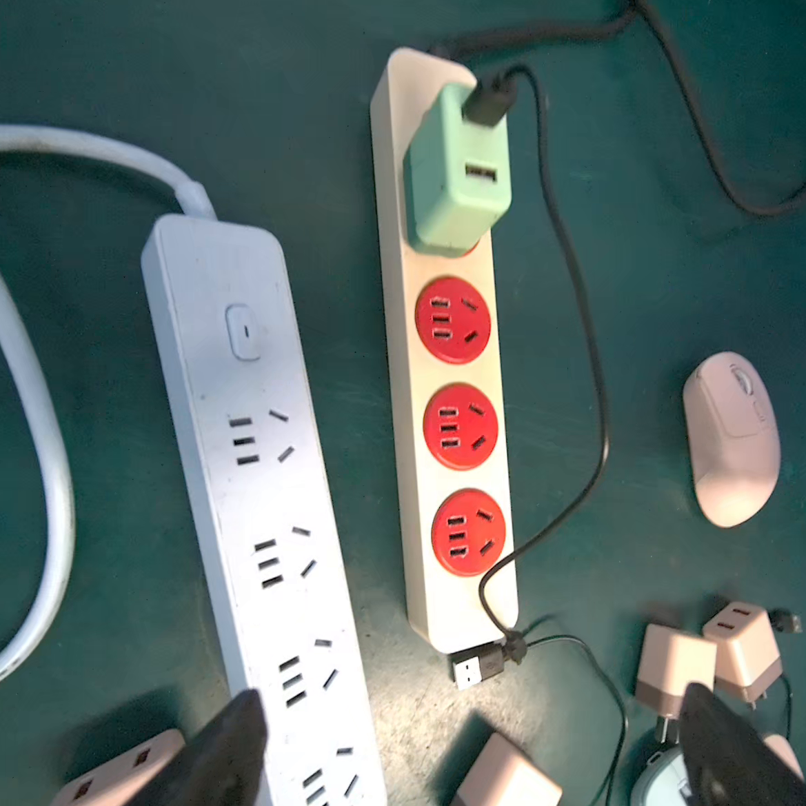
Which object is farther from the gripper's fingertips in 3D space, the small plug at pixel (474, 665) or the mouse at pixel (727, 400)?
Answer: The mouse.
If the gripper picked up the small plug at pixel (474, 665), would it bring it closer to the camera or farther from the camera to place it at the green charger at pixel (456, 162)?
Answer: Closer.
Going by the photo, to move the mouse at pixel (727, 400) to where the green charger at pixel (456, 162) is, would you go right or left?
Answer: Left.
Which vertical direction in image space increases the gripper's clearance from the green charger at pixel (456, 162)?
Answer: Down.
